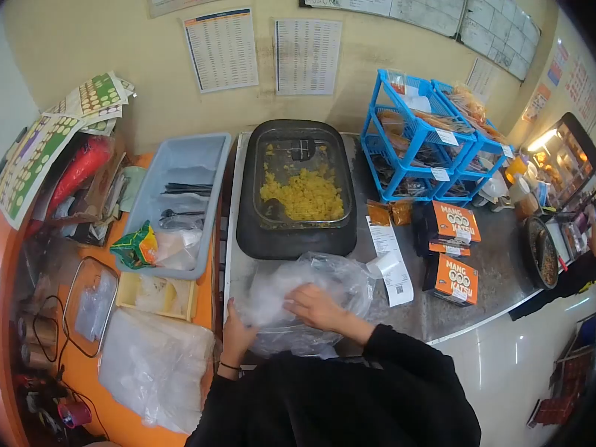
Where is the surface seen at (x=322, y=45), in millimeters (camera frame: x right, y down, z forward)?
(93, -572, 577)

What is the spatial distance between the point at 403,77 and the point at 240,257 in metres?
0.732

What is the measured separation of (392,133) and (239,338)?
0.672 meters

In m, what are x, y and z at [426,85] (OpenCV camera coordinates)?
(0.435, -0.449, 0.570)

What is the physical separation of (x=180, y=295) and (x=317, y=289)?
1.153ft

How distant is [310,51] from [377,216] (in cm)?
57.4

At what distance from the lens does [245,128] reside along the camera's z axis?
0.853 m

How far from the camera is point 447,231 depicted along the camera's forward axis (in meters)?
0.524

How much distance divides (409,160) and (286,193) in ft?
1.144

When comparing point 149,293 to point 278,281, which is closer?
point 278,281

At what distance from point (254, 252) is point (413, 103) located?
24.25 inches

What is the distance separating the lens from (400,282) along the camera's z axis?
22.54 inches

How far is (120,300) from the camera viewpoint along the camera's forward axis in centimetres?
44.6

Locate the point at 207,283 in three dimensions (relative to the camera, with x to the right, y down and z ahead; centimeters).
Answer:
(-23.6, 16.1, 56.1)

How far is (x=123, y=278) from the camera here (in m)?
0.468

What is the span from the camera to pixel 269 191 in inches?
25.88

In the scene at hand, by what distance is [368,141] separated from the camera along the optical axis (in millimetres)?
805

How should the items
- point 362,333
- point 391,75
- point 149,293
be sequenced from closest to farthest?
point 362,333 < point 149,293 < point 391,75

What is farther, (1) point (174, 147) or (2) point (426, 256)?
(1) point (174, 147)

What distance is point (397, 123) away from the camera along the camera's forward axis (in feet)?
1.983

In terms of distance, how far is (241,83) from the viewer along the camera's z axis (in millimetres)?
668

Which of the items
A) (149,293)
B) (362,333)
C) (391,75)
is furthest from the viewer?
(391,75)

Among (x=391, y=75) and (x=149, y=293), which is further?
(x=391, y=75)
